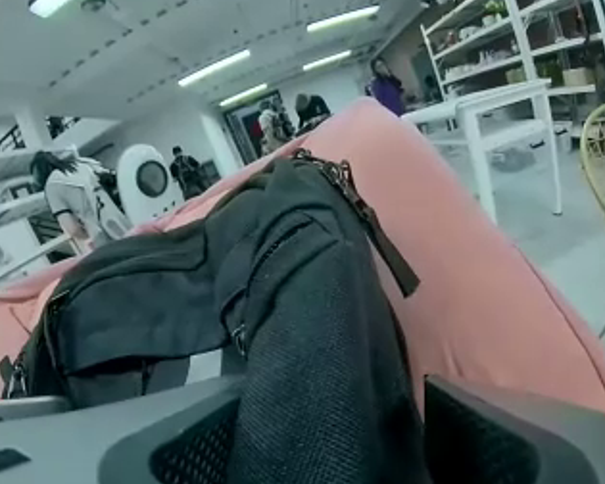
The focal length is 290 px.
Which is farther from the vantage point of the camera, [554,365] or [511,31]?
[511,31]

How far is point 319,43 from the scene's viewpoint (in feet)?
16.891

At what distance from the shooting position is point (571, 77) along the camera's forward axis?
5.799ft

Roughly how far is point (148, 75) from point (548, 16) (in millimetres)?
5650

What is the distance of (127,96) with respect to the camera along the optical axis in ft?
15.025

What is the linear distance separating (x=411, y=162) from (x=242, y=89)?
6284 mm

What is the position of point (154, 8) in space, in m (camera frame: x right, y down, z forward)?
(-1.734, -2.580, 2.599)

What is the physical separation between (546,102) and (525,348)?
171.8 centimetres

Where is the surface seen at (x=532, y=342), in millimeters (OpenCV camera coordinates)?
(142, 64, 142)

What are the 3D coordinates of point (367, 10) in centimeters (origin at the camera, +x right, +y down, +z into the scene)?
(94.1, -370.4, 380.4)

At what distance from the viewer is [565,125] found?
1.983m

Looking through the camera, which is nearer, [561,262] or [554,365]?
[554,365]

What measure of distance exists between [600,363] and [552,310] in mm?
48

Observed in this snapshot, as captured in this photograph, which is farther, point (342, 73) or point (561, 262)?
point (342, 73)

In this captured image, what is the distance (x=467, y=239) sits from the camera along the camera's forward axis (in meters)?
0.187

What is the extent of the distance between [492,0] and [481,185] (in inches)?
117.22

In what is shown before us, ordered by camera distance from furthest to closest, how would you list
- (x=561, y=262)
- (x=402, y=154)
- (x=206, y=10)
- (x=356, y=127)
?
(x=206, y=10)
(x=561, y=262)
(x=356, y=127)
(x=402, y=154)

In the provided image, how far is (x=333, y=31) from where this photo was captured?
16.441 feet

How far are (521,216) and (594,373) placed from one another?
1.896m

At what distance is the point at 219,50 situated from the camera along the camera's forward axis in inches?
176.11

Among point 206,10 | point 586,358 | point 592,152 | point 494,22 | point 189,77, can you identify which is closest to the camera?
point 586,358

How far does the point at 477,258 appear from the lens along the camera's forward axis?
178 mm

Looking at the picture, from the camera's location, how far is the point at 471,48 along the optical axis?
3231 mm
